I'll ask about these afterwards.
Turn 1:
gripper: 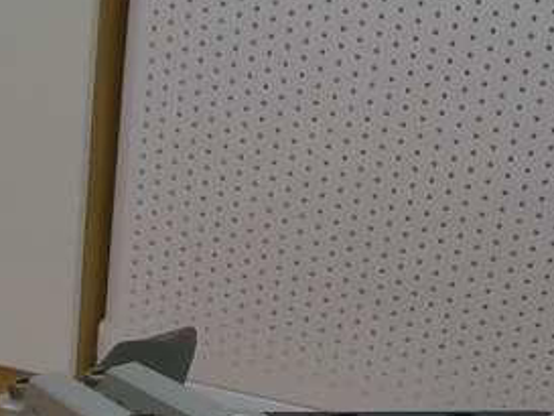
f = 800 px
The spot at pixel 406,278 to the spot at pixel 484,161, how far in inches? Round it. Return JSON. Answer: {"value_in": 5}
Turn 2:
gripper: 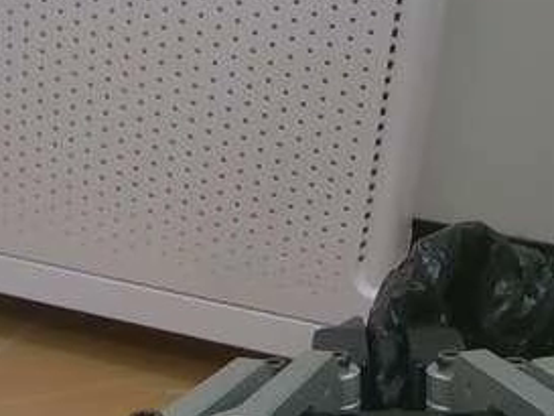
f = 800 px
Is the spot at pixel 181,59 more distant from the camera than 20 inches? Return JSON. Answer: {"value": true}
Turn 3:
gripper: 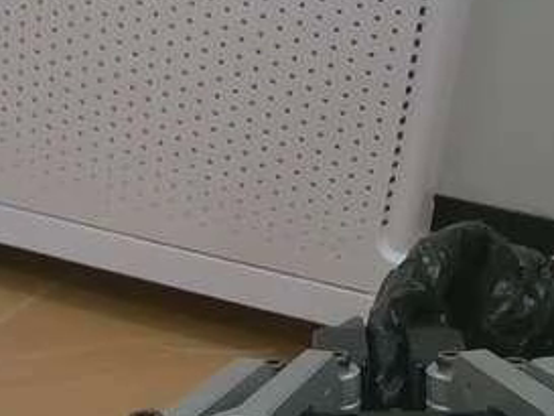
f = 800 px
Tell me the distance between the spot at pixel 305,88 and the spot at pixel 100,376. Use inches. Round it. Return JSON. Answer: {"value_in": 13}
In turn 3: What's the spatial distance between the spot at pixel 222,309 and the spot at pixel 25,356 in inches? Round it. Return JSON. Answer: {"value_in": 9}
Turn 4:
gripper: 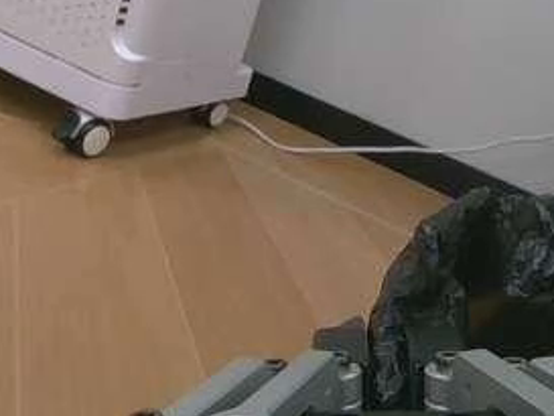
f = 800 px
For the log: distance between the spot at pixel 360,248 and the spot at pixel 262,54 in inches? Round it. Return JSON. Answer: {"value_in": 20}
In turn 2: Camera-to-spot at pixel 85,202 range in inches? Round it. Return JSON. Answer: {"value_in": 31}
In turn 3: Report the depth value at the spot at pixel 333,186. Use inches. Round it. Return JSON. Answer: {"value_in": 29}
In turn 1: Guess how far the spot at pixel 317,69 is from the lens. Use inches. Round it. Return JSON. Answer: {"value_in": 30}
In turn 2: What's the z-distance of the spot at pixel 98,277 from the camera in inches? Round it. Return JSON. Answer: {"value_in": 32}
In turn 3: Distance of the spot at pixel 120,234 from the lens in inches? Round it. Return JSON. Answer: {"value_in": 32}
